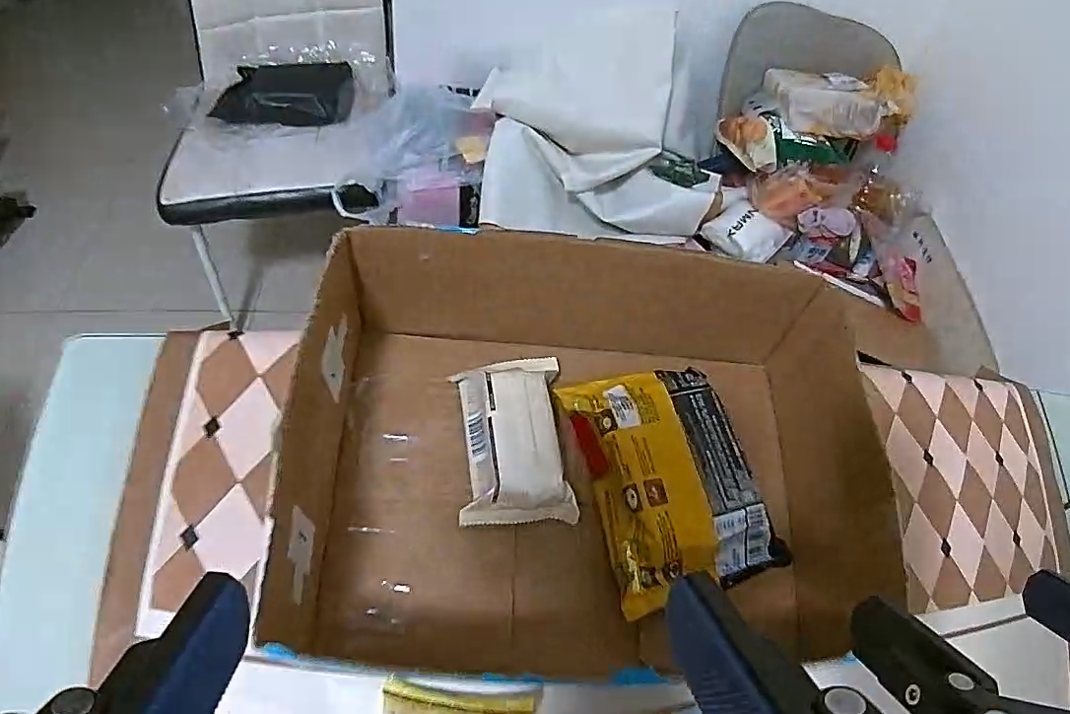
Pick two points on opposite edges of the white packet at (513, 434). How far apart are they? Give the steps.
Physical span ~ 10.3 cm
Edges: (508, 361), (519, 523)
Apparent span = sqrt((519 - 508)**2 + (523 - 361)**2) = 162 px
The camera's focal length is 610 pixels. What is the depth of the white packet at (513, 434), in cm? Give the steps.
Distance from the camera = focal length * physical span / apparent span = 610 * 10.3 / 162 = 38.8 cm
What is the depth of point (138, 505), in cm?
37.3
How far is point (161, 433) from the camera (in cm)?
39.8
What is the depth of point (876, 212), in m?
0.834
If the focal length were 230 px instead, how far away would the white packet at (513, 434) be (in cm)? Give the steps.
Distance from the camera = focal length * physical span / apparent span = 230 * 10.3 / 162 = 14.6 cm
